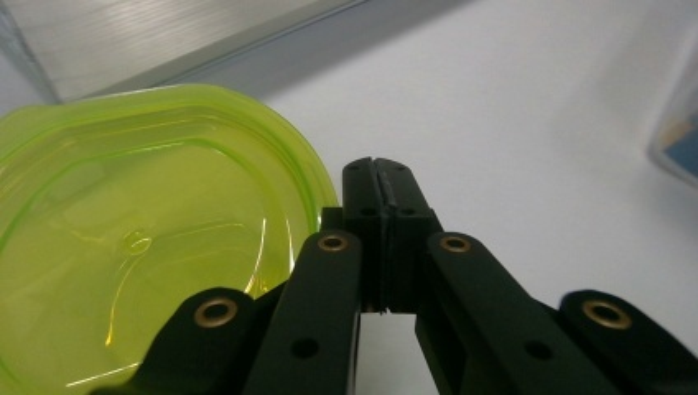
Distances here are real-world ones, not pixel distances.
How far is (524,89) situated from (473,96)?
3.5 cm

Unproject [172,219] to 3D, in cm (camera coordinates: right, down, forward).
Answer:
(-7.4, 1.0, 15.0)

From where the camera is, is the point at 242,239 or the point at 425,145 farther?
the point at 425,145

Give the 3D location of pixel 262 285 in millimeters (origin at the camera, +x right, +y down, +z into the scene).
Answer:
(-33, 34, 137)

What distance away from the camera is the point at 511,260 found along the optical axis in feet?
0.52

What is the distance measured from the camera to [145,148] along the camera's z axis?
16.7 centimetres

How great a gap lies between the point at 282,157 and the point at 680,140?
0.663 ft

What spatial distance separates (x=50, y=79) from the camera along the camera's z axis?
0.17 m

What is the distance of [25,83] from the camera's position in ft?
0.62

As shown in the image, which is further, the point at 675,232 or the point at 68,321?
the point at 675,232

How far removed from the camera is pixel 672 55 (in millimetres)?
248

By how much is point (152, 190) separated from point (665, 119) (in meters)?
0.29

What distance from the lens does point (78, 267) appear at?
0.13 meters

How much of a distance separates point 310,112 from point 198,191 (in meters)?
0.07

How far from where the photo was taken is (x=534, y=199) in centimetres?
17.7

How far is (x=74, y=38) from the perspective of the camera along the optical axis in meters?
0.19

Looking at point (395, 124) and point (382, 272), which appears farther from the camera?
point (395, 124)

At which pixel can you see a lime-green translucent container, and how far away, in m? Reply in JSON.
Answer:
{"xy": [140, 239], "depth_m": 0.141}
